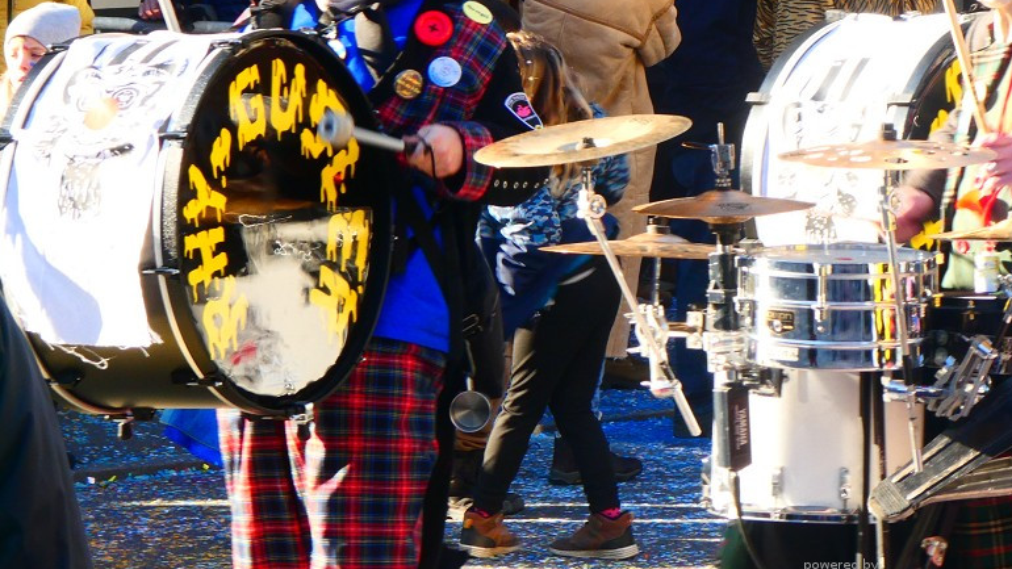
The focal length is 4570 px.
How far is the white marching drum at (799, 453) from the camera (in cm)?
786.3
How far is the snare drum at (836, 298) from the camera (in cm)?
771.5
